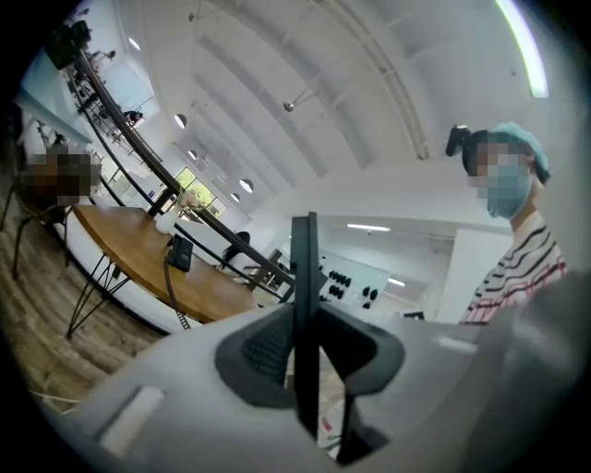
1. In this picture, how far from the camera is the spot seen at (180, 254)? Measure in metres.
0.62
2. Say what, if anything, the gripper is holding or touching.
A dark upright bar stands between the black jaws, but it isn't clear whether it is being held or is part of the gripper.
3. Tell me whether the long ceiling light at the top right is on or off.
Switched on
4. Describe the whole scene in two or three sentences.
This is a wide fisheye view of a bright, white-walled room with a high, ribbed ceiling and a wood-look floor. A wooden table with thin dark legs stands on the left, and a person in a striped top is on the right. A grey device with black jaws fills the lower middle of the view.
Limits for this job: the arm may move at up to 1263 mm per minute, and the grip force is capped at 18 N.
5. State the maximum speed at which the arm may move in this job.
The arm may move at up to 1263 mm per minute.
